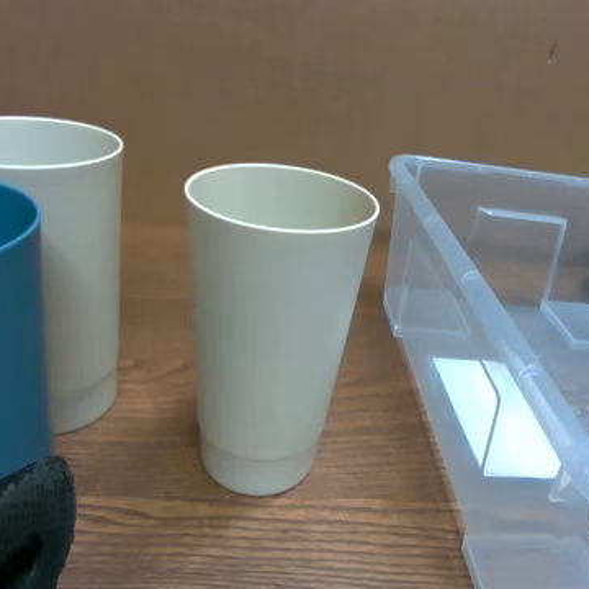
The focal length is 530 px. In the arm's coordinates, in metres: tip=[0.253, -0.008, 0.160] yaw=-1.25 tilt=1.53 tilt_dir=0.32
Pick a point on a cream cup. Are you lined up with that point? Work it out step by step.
Cream cup: pixel (280, 328)
Going straight down, the gripper lands: below the image
Error right in the image ≈ -0.017 m
Error up in the image ≈ 0.132 m
Image right, in the arm's axes = (cos(yaw), sin(yaw)) = (cos(-1.25), sin(-1.25)) = (0.315, -0.949)
Image up, in the arm's axes = (-sin(yaw), cos(yaw)) = (0.949, 0.315)
Move = error right * image right + error up * image up = -0.017 * (0.315, -0.949) + 0.132 * (0.949, 0.315) = (0.120, 0.058) m
Goal = tip + move = (0.253, -0.008) + (0.120, 0.058) = (0.373, 0.050) m
Distance to move = sqrt(0.120^2 + 0.058^2) = 0.133 m
Lined up (within 0.02 m)? 0.133 >= 0.02, so no
